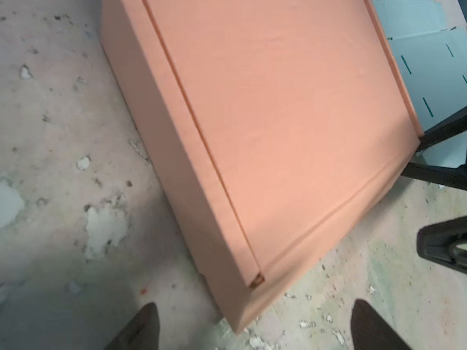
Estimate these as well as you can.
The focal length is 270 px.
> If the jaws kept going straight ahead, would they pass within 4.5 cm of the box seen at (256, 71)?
No.
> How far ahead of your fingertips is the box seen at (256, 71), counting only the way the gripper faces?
5.3 cm.
